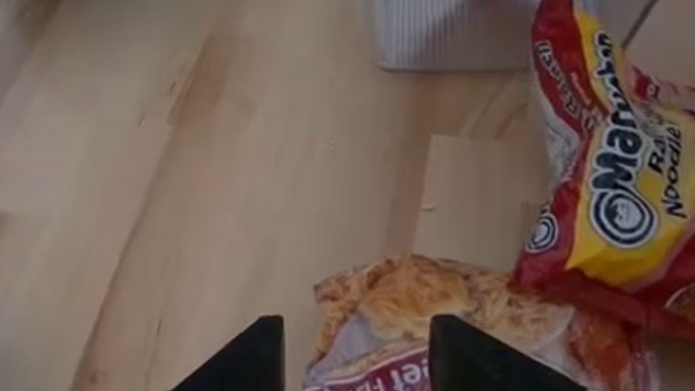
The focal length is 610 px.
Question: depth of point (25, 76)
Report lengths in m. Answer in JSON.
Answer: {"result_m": 0.353}

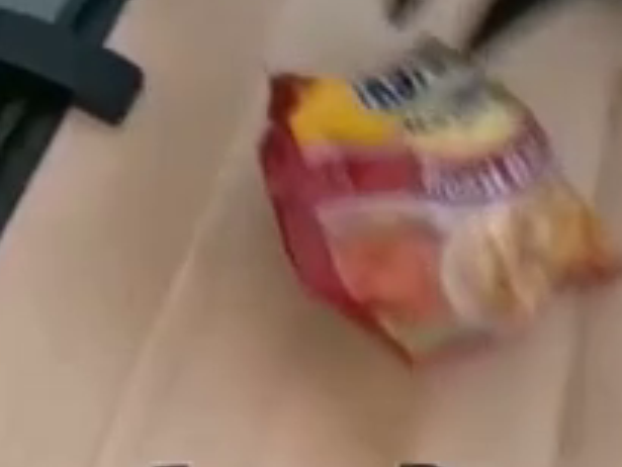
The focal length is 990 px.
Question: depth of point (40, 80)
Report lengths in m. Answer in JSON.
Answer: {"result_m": 0.345}

